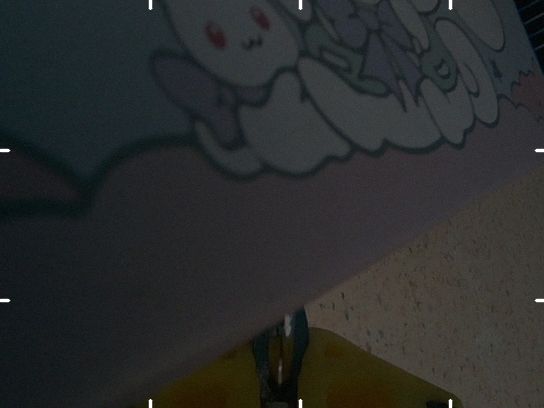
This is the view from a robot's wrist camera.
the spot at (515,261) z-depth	26 cm
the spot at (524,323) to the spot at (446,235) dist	9 cm
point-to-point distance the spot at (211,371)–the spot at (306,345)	2 cm
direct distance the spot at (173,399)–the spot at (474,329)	18 cm
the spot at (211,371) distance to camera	7 cm
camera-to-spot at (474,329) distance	20 cm
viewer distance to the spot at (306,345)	8 cm
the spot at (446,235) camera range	21 cm
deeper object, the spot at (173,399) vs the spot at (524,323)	the spot at (524,323)
